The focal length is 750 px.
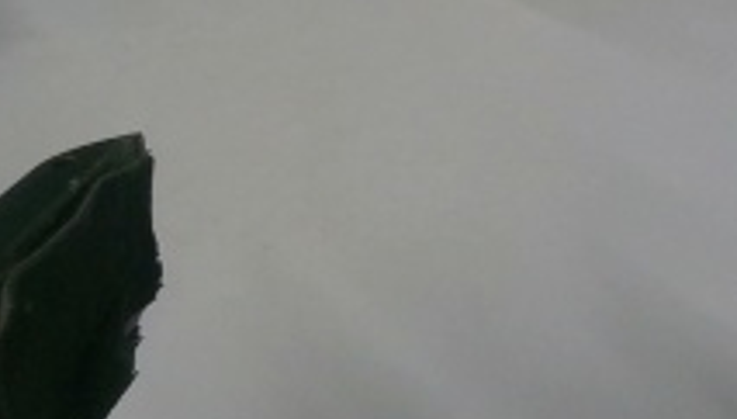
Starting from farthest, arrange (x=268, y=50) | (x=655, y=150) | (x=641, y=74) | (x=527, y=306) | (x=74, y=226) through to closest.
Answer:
1. (x=268, y=50)
2. (x=641, y=74)
3. (x=655, y=150)
4. (x=527, y=306)
5. (x=74, y=226)

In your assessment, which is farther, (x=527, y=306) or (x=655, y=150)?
(x=655, y=150)

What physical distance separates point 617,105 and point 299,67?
0.11 meters

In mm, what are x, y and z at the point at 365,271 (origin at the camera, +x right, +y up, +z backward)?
(-1, -17, -208)

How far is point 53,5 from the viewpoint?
12.91 inches

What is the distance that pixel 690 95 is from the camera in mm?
235

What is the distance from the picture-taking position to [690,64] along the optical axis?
0.24m

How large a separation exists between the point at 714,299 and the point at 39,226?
0.17 m

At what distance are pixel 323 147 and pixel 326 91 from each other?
0.092 ft

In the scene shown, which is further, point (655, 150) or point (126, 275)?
point (655, 150)

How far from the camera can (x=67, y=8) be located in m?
0.32

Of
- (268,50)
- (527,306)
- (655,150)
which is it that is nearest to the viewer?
(527,306)

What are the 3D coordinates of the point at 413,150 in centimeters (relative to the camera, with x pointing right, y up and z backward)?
(1.4, 1.9, -23.6)

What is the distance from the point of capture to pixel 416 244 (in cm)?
21.2

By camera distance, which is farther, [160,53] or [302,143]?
[160,53]

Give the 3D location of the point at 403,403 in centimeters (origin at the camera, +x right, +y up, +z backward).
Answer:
(0.8, -4.5, -18.2)

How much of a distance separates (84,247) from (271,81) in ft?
0.66

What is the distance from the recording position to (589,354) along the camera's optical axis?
18.3 centimetres

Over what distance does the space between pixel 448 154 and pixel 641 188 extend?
0.06 meters

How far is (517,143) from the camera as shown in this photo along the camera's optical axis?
0.23 meters

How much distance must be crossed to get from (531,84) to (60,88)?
175 millimetres

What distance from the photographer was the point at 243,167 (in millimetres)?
242

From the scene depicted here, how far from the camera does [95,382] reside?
0.259ft
